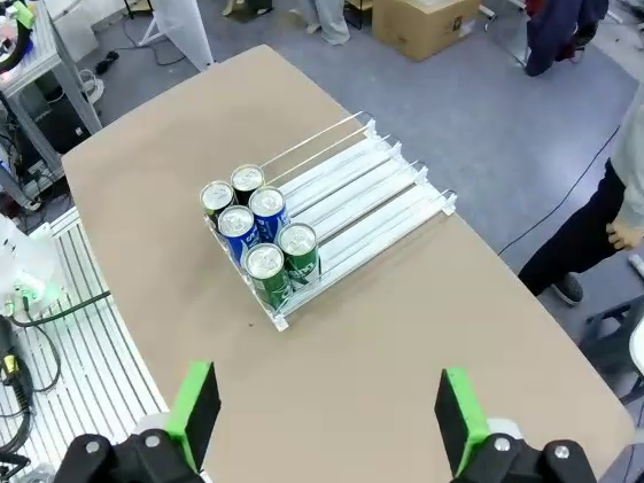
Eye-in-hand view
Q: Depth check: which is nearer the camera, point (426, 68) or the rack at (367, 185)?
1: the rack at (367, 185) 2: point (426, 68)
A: 1
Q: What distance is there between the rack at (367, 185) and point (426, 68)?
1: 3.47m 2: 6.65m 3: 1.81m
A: 3
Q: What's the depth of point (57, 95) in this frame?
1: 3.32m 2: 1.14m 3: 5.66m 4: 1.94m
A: 4
